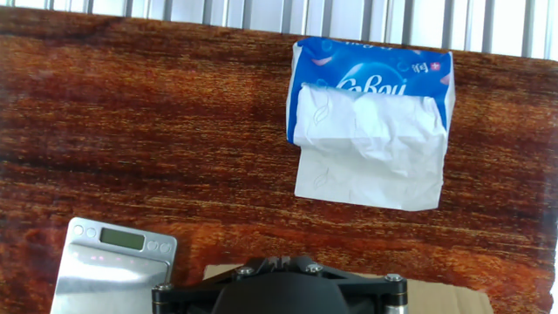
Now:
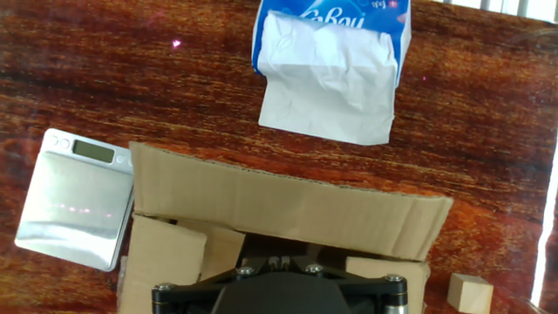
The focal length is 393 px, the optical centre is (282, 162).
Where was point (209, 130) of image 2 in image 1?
[242, 205]
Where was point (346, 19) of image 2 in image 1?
[387, 87]
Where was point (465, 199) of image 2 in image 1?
[521, 261]
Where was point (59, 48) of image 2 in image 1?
[78, 129]
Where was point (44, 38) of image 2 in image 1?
[62, 120]
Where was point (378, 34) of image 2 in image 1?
[421, 99]
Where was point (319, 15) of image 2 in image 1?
[357, 84]
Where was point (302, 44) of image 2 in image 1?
[340, 116]
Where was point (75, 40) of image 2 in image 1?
[94, 120]
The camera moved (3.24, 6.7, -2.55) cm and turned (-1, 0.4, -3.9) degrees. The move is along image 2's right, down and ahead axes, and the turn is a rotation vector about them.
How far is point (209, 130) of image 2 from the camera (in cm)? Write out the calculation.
In image 1: (242, 205)
Lens distortion: small
Corrected for the turn = (242, 205) rotated by (1, -0.4, 3.9) degrees = (237, 195)
Parallax in y = 195 - 130 = 65 px
Pixels from centre = 195 - 162 = 33 px
Depth = (focal length * move down - pixels from centre * move ahead) / parallax = (393 * 6.7 - 33 * (-2.55)) / 65 = (2633.1 - (-84.15)) / 65 = 2717.25 / 65 = 41.8 cm
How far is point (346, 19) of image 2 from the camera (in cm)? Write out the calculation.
In image 1: (387, 87)
Lens distortion: small
Corrected for the turn = (387, 87) rotated by (1, -0.4, 3.9) degrees = (390, 87)
Parallax in y = 87 - 19 = 68 px
Pixels from centre = 87 - 162 = -75 px
Depth = (focal length * move down - pixels from centre * move ahead) / parallax = (393 * 6.7 - (-75) * (-2.55)) / 68 = (2633.1 - 191.25) / 68 = 2441.85 / 68 = 35.9 cm
